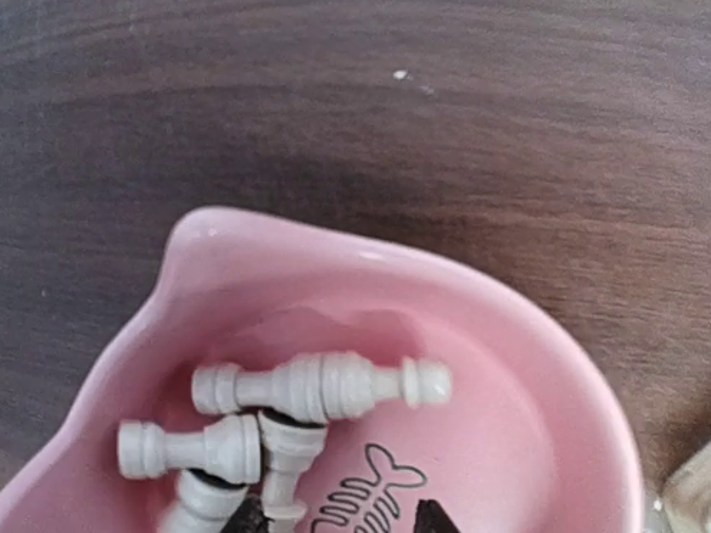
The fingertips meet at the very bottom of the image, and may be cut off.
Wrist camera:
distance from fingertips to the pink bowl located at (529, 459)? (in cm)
5 cm
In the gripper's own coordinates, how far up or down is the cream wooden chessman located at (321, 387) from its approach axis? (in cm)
up by 3 cm
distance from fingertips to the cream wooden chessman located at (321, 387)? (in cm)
3 cm
